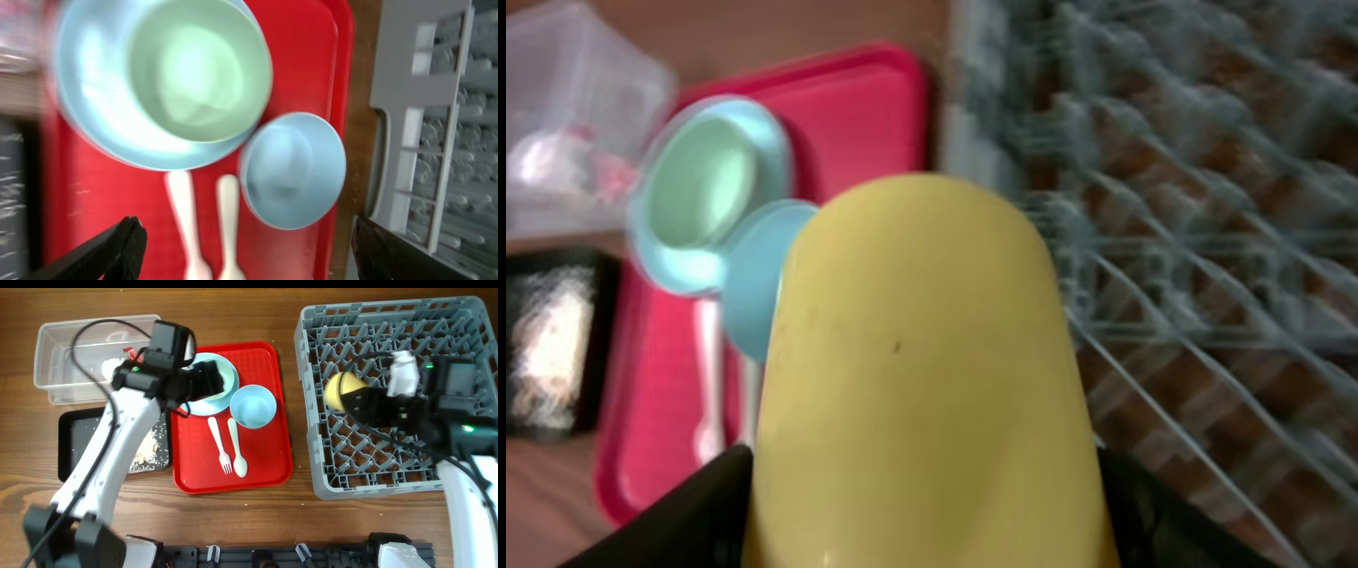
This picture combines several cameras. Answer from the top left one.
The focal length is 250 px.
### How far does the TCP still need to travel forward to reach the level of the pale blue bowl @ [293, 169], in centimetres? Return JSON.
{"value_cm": 18.5}

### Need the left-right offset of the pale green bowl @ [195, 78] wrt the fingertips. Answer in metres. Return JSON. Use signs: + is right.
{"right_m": -0.053}

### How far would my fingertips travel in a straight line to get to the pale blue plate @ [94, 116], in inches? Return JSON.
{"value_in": 7.5}

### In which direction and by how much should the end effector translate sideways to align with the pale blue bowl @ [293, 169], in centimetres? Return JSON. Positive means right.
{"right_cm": 5.3}

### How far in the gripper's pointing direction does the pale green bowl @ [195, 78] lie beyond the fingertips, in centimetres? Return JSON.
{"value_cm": 18.1}

